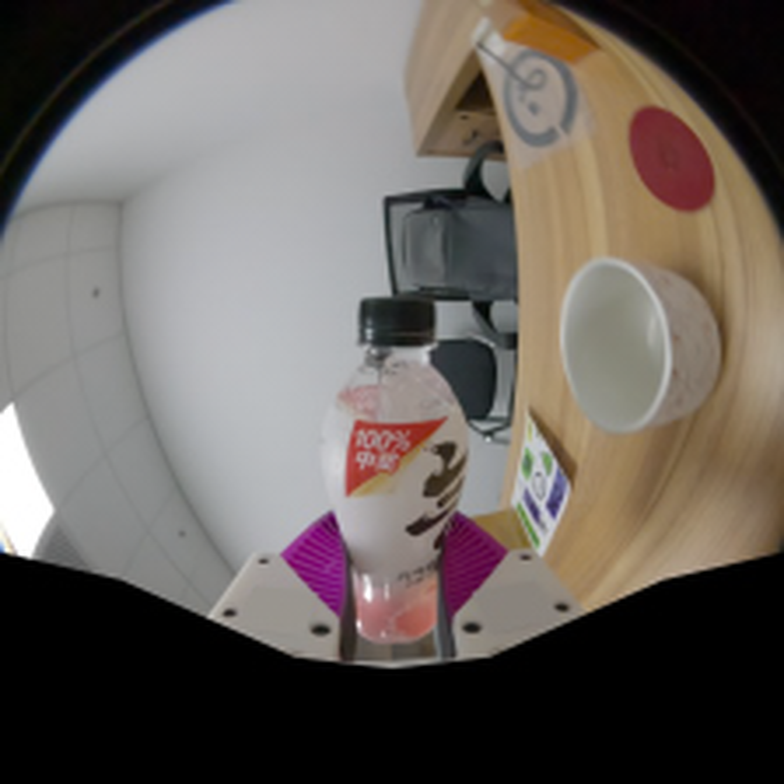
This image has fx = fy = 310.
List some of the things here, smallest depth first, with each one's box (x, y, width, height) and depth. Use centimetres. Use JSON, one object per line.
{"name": "colorful printed card", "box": [511, 413, 59, 143], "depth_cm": 37.5}
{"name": "black office chair", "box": [382, 144, 136, 206], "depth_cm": 97.5}
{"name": "black office chair", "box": [430, 336, 84, 108], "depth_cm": 127.2}

